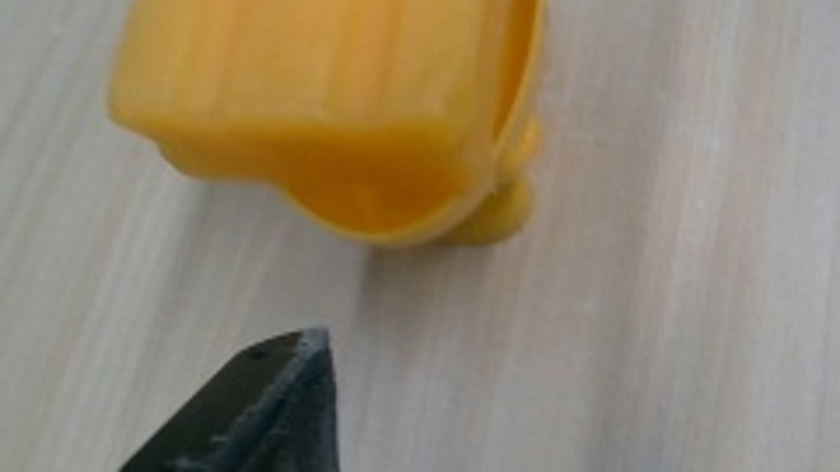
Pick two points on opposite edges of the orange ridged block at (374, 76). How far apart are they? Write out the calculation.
True size ≈ 8.2 cm
Endpoints: (113, 76), (533, 76)
Apparent size = 533 − 113 = 420 px
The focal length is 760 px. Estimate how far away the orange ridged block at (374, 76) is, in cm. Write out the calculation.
Distance = focal length × true size ÷ apparent size = 760 × 8.2 ÷ 420 = 14.8 cm
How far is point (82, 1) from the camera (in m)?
0.265
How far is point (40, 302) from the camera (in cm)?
23.2
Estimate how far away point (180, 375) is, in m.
0.219
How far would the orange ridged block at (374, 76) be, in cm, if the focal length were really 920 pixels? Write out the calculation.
Distance = focal length × true size ÷ apparent size = 920 × 8.2 ÷ 420 = 18.0 cm
